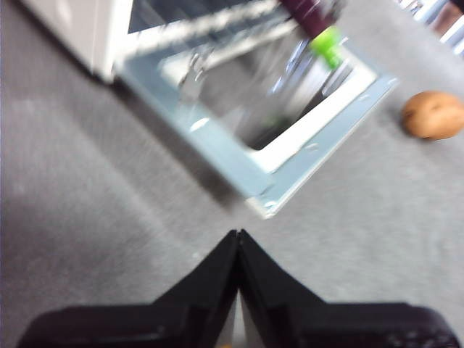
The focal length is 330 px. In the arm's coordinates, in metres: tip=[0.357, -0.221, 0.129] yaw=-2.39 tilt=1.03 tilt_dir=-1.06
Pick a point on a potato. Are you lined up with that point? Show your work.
Potato: pixel (432, 114)
Where the gripper would land if lowered straight down: (174, 319)
Offset right in the picture ≈ 0.284 m
Offset up in the picture ≈ 0.249 m
Picture right, in the arm's axes = (cos(yaw), sin(yaw)) = (cos(-2.39), sin(-2.39)) = (-0.731, -0.683)
Picture up, in the arm's axes = (-sin(yaw), cos(yaw)) = (0.683, -0.731)
Move = offset right * picture right + offset up * picture up = 0.284 * (-0.731, -0.683) + 0.249 * (0.683, -0.731) = (-0.038, -0.376) m
Target = tip + move = (0.357, -0.221) + (-0.038, -0.376) = (0.319, -0.597) m
Length of the move = sqrt((-0.038)^2 + (-0.376)^2) = 0.378 m
Lined up (within 0.02 m)? 0.378 >= 0.02, so no
